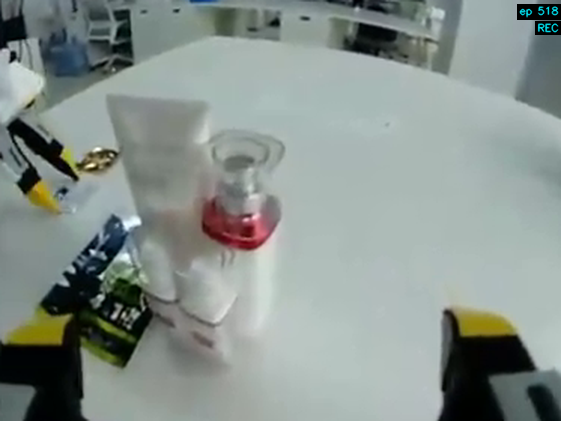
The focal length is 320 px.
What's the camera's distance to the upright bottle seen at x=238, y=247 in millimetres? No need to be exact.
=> Roughly 162 mm.
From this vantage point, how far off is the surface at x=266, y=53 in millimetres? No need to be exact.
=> Roughly 908 mm.
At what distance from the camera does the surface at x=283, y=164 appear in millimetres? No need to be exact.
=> Roughly 434 mm.
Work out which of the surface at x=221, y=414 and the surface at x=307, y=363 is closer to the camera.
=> The surface at x=221, y=414.
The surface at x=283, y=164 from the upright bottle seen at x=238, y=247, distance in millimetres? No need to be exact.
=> Roughly 286 mm.
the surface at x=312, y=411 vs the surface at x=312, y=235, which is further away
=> The surface at x=312, y=235.
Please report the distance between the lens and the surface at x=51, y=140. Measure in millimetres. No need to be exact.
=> Roughly 332 mm.
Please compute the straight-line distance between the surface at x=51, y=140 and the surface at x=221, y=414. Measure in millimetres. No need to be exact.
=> Roughly 379 mm.
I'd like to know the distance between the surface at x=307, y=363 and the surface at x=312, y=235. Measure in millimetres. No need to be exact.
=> Roughly 144 mm.
